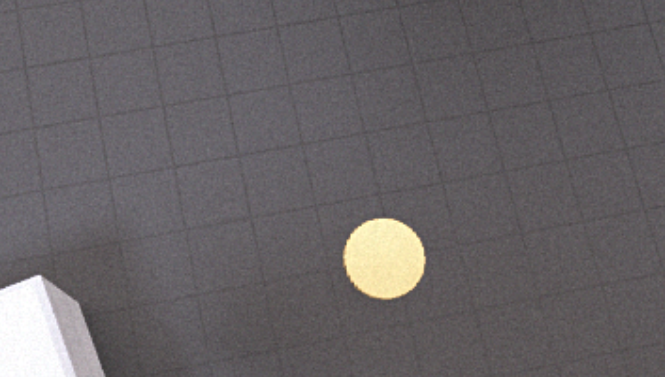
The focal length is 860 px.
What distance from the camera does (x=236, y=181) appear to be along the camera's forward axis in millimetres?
198

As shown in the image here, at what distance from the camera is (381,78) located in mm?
209

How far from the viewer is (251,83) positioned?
0.205 metres

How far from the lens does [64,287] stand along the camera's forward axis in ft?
0.615
